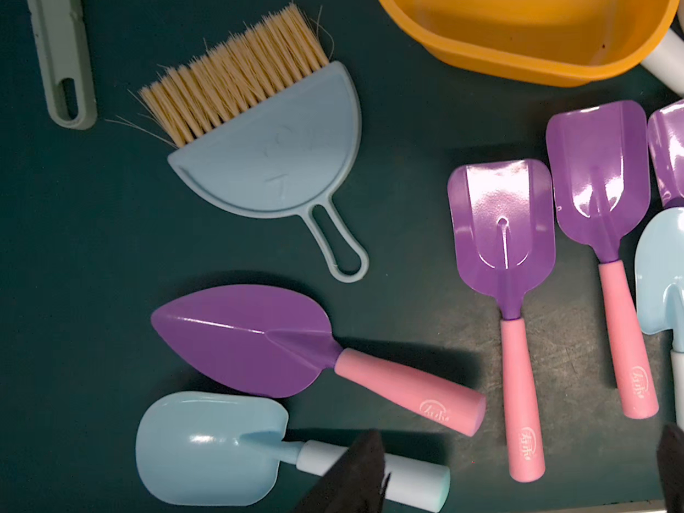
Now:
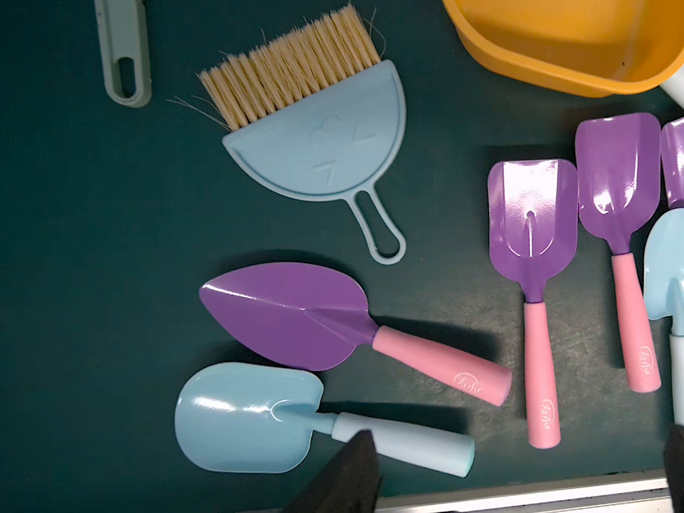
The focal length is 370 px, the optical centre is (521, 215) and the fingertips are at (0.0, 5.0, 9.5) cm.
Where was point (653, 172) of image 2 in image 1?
[641, 168]
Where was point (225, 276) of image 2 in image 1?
[178, 301]
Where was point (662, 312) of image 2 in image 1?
[661, 325]
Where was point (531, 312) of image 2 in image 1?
[508, 329]
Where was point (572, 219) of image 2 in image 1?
[548, 225]
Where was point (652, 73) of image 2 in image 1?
[628, 53]
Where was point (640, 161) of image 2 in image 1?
[625, 157]
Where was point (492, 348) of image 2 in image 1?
[469, 369]
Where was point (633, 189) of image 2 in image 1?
[620, 189]
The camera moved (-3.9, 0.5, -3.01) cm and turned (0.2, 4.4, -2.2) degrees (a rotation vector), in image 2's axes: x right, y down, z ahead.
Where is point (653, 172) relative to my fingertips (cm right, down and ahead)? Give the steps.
In image 1: (641, 168)
Lens distortion: small
Without the rotation = (641, 168) rotated by (-0.2, -4.4, 2.2) degrees = (612, 174)
Parallax in x = 612 - 653 = -41 px
Pixels from centre = 612 - 521 = 91 px
Depth = (focal length * move right - pixels from centre * move ahead) / parallax = (370 * (-3.9) - 91 * (-3.01)) / (-41) = (-1443 - (-273.91)) / (-41) = -1169.09 / (-41) = 28.5 cm
Right of the camera ≈ 10.2 cm
Down from the camera ≈ -3.1 cm
Offset = (right, down, depth) - fingertips = (10.2, -3.1, 28.5) - (0.0, 5.0, 9.5) = (10.2, -8.1, 19.0) cm
Would closing now pinch that exact spot? no
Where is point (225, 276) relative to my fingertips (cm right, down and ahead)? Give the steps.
In image 1: (178, 301)
Lens distortion: small
Without the rotation = (178, 301) rotated by (-0.2, -4.4, 2.2) degrees = (117, 294)
Parallax in x = 117 - 225 = -108 px
Pixels from centre = 117 - 521 = -404 px
Depth = (focal length * move right - pixels from centre * move ahead) / parallax = (370 * (-3.9) - (-404) * (-3.01)) / (-108) = (-1443 - 1216.04) / (-108) = -2659.04 / (-108) = 24.6 cm
Right of the camera ≈ -19.8 cm
Down from the camera ≈ 3.7 cm
Offset = (right, down, depth) - fingertips = (-19.8, 3.7, 24.6) - (0.0, 5.0, 9.5) = (-19.8, -1.3, 15.1) cm
Would closing now pinch that exact spot? no
